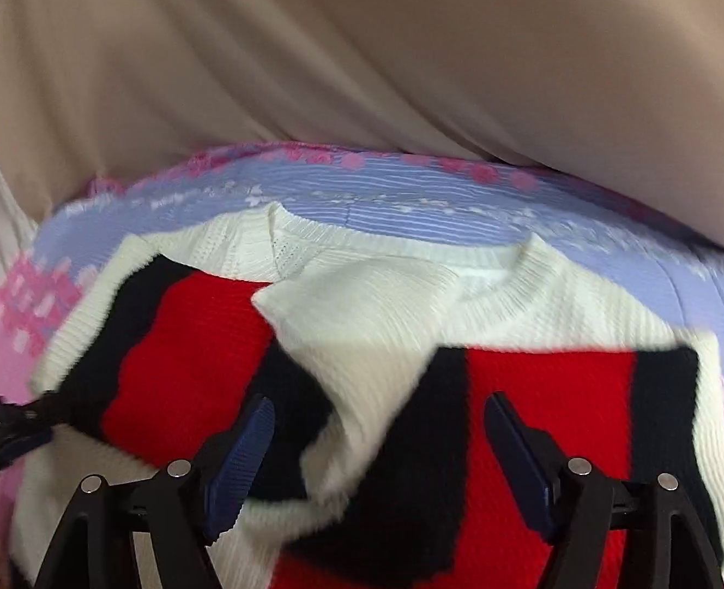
The spot at pixel (111, 142) appears at a camera distance of 397 millimeters.
Out of the spot at pixel (625, 82) and the spot at pixel (258, 515), the one further from the camera is the spot at pixel (625, 82).
The small knit sweater at (541, 399) appears at a camera distance of 150 millimeters.
The estimated depth of the beige curtain at (378, 82) from the camera is 290 millimeters.
From the viewpoint of this photo, the spot at pixel (162, 236) is 265 millimeters away.
Comparing the spot at pixel (324, 158) and the spot at pixel (154, 238), the more distant object is the spot at pixel (324, 158).
From where the picture was taken, the spot at pixel (627, 179) is about 240 millimeters away.
